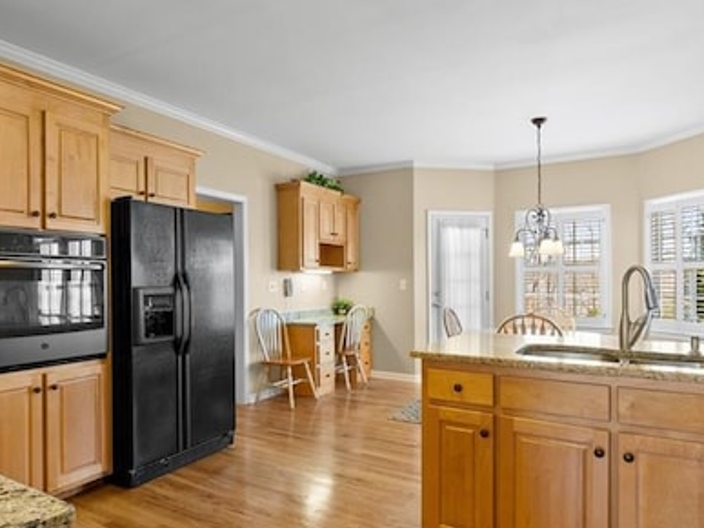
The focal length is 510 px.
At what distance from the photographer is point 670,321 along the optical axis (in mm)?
5322

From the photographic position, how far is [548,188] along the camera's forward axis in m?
6.20

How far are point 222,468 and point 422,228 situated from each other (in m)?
3.86

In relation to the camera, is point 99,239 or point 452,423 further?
point 99,239

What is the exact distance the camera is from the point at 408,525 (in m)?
2.60

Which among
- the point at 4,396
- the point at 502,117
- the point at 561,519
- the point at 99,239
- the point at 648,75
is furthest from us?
the point at 502,117

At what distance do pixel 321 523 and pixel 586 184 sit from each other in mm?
5015

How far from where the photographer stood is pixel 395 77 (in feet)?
12.0

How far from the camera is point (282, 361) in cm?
495

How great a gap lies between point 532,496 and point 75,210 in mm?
2718

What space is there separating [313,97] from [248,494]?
2897 mm

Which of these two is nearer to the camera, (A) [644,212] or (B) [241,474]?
(B) [241,474]

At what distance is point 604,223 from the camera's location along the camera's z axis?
5.98 metres

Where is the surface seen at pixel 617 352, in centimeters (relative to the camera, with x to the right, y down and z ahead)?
(115, 39, 227)

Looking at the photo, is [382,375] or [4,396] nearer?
[4,396]

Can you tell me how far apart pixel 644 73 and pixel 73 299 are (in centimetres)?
404

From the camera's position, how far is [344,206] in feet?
20.4

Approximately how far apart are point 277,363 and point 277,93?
8.27 ft

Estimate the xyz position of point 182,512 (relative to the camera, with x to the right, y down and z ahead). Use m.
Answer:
(-0.92, 1.35, 2.68)

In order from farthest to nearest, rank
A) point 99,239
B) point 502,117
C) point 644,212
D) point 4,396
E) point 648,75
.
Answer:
point 644,212 > point 502,117 > point 648,75 > point 99,239 > point 4,396

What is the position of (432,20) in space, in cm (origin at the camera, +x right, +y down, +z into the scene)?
(43, -134, 285)

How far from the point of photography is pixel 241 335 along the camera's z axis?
4961 millimetres

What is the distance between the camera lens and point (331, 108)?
429 cm
